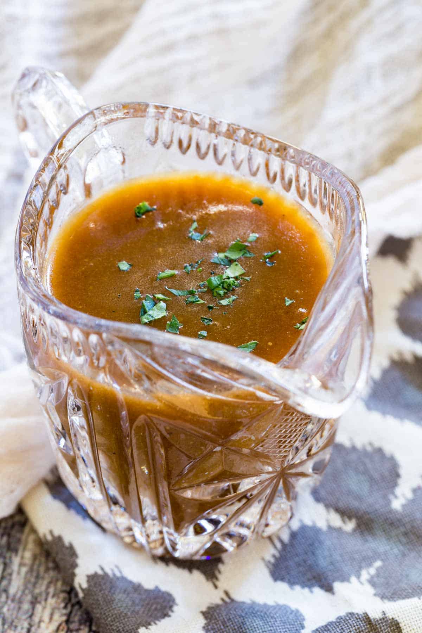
The camera is separated from the pitcher handle located at (x=44, y=110) by 33.4 centimetres.
